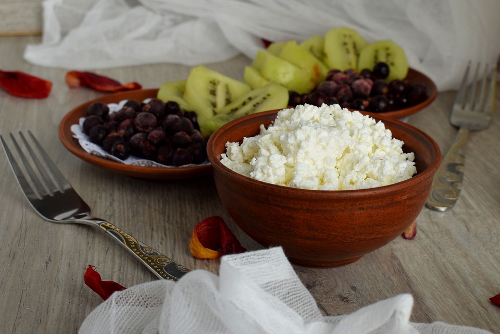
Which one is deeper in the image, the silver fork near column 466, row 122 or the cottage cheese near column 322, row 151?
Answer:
the silver fork
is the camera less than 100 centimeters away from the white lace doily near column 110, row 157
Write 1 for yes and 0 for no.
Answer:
1
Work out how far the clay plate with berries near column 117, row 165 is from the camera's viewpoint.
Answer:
48.2 centimeters
